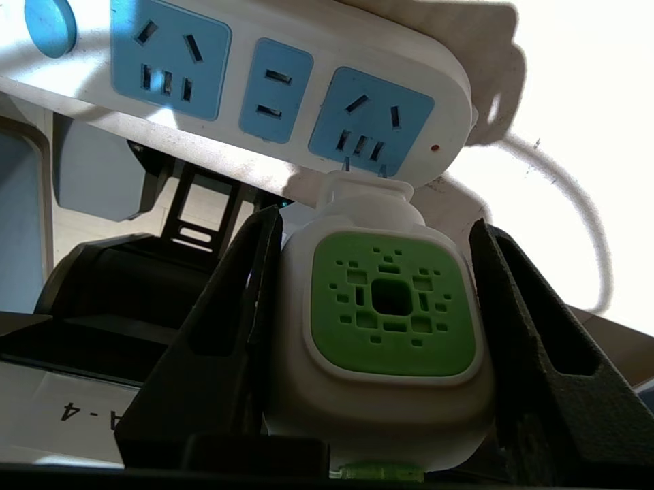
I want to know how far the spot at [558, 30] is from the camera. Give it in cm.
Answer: 15.9 centimetres from the camera.
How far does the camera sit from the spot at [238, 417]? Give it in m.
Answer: That's 0.066 metres.
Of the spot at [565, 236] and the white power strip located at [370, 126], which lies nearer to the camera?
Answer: the white power strip located at [370, 126]
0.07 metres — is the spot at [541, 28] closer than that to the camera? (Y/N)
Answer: N
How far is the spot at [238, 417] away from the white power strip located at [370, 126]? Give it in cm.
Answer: Straight line: 12.2 centimetres.
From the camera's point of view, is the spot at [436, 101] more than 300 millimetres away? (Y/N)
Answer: N
